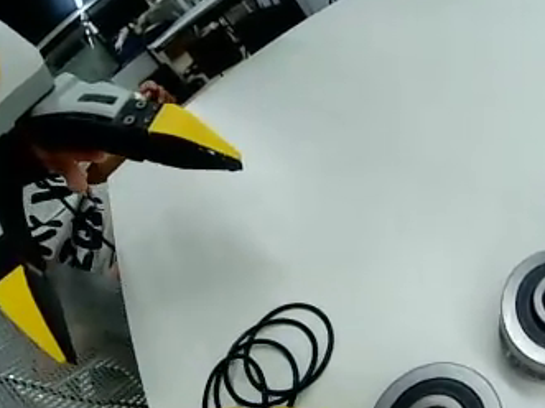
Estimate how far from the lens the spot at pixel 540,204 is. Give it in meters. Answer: I'd say 0.120 m.
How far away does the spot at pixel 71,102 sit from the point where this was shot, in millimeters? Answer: 164 mm.
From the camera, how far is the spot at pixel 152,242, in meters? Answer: 0.267 m from the camera.
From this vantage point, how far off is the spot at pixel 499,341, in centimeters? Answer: Estimated at 9.6 cm.
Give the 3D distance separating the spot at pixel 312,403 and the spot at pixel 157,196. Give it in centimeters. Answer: Just about 25.8 cm.
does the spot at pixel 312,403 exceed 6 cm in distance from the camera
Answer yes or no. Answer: yes
